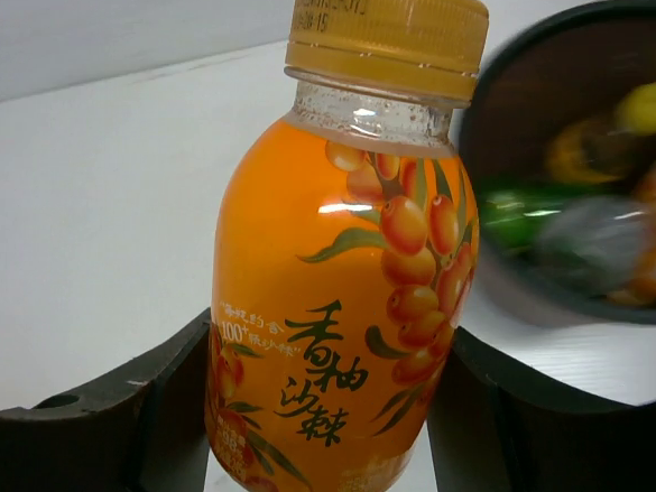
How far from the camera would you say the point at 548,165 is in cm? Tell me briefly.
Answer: Around 37.3 centimetres.
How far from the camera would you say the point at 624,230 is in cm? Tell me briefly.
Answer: Around 25.8 centimetres.
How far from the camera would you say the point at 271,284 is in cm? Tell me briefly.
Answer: Around 7.9 centimetres.
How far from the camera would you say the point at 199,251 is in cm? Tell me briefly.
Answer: Around 57.7 centimetres.
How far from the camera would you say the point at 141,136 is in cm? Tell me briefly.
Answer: Around 65.7 centimetres.
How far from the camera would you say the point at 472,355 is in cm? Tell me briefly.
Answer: Around 9.8 centimetres.
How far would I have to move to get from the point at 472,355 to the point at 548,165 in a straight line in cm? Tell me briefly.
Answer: My estimate is 33.0 centimetres.
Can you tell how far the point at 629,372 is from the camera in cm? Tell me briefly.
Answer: 42.0 centimetres or so.
